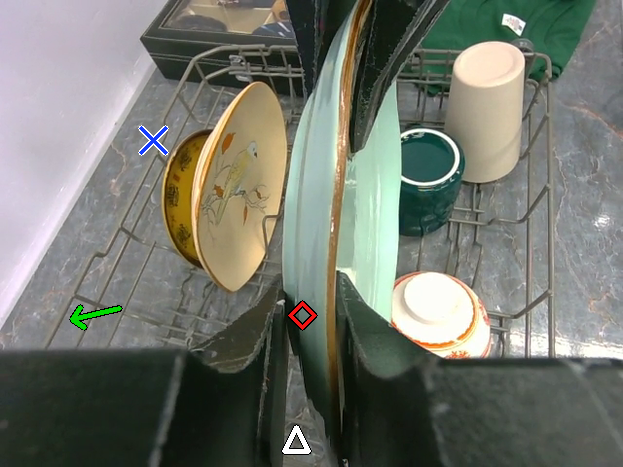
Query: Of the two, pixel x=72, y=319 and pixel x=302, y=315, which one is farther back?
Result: Pixel x=72, y=319.
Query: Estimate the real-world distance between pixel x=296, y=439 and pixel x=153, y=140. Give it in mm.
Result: 465 mm.
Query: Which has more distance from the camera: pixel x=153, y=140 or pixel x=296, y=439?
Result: Pixel x=153, y=140.
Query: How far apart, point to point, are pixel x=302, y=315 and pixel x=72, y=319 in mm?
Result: 476 mm.
